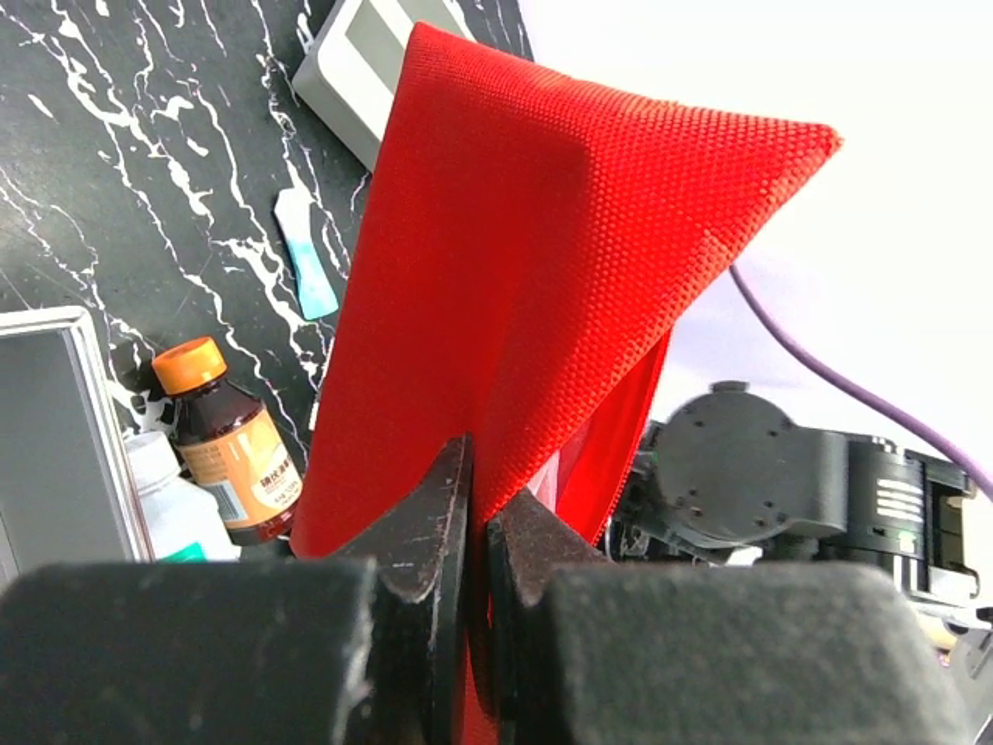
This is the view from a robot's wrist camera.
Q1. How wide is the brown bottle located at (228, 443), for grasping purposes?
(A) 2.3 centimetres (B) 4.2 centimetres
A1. B

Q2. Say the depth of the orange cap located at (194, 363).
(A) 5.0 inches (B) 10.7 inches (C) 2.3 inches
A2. B

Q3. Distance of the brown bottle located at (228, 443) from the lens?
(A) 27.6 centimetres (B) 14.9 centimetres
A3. A

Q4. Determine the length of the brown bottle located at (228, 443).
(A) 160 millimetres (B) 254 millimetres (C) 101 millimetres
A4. C

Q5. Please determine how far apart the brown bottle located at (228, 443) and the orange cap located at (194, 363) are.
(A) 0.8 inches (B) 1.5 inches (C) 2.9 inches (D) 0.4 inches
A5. B

